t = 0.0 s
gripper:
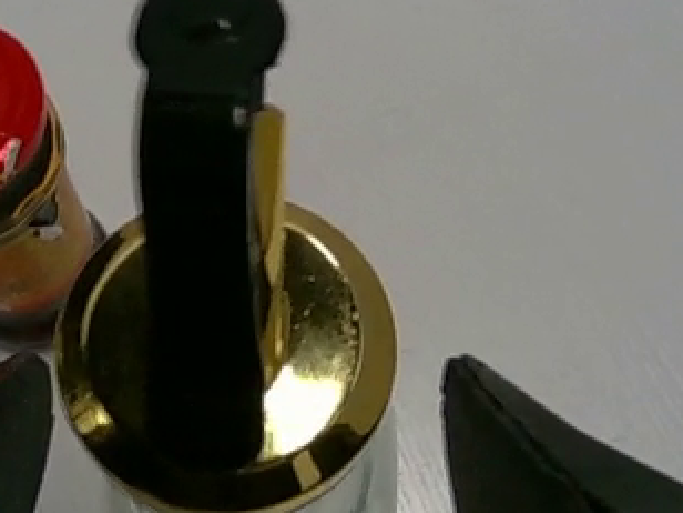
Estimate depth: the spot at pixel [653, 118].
About 42 cm.
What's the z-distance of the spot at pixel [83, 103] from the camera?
Roughly 41 cm from the viewpoint.
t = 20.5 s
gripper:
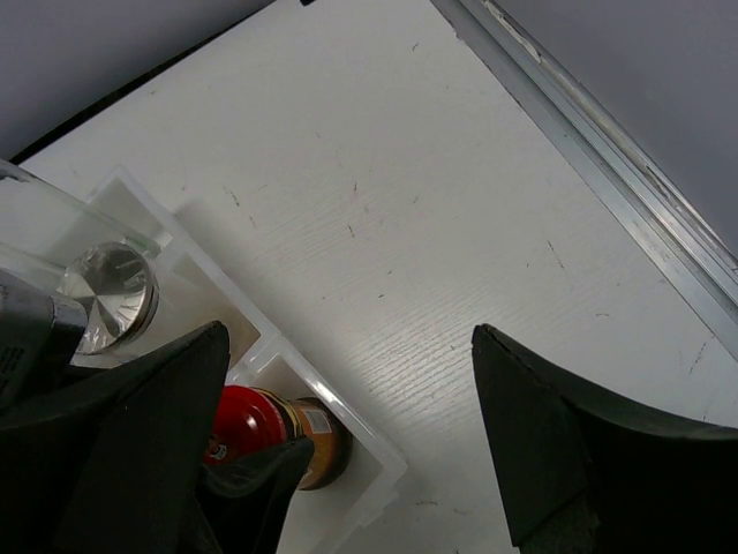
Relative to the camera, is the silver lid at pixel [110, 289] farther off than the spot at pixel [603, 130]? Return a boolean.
false
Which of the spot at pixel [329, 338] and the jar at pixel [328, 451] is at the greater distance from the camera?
The more distant is the spot at pixel [329, 338].
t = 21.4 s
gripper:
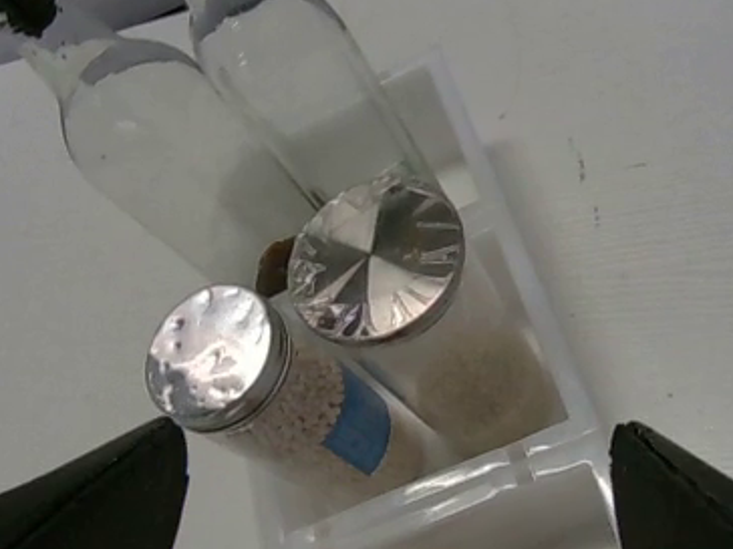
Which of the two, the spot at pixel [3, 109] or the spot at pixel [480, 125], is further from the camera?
The spot at pixel [3, 109] lies farther out.
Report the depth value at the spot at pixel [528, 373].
I'd say 37 cm.
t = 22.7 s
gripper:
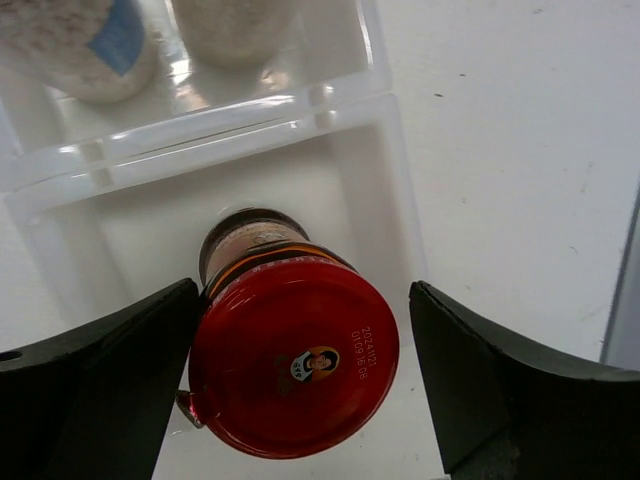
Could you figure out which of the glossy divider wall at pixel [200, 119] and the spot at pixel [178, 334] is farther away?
Looks like the glossy divider wall at pixel [200, 119].
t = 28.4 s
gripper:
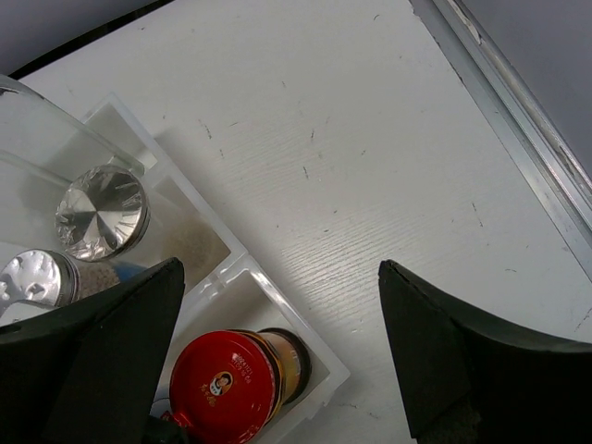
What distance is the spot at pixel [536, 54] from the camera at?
The spot at pixel [536, 54] sits about 37 cm away.
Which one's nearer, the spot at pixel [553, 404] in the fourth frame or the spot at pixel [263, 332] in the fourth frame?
The spot at pixel [553, 404] in the fourth frame is the nearer one.
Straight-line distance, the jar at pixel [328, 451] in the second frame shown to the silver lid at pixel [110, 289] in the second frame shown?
Roughly 17 cm in a straight line.
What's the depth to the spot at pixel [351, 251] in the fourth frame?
Looks like 26 cm.
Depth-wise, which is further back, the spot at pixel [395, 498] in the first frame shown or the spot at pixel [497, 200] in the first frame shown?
It's the spot at pixel [497, 200] in the first frame shown.
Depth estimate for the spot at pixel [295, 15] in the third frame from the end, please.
I'd say 31 cm.
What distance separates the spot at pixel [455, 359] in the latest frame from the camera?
It's about 8 cm away.
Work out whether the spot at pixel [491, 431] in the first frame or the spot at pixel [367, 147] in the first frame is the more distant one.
The spot at pixel [367, 147] in the first frame, it's more distant.
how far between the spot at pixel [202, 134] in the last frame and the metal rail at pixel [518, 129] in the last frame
Roughly 35 cm.
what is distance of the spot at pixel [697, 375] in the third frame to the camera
Close to 37 cm.
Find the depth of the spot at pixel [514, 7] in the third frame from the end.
That's 54 cm.
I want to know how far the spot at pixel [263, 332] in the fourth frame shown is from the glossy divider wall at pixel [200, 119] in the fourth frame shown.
My estimate is 9 cm.
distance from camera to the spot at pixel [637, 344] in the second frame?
Depth: 32 cm.
